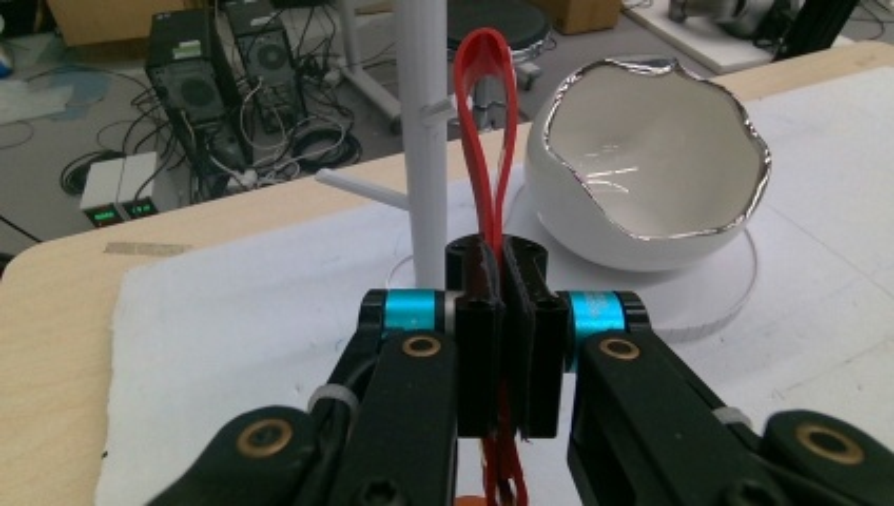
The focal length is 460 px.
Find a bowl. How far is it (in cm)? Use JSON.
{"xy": [646, 163], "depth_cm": 31.6}
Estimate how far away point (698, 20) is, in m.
2.23
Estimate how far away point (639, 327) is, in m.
0.08
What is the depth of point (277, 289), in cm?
30.5
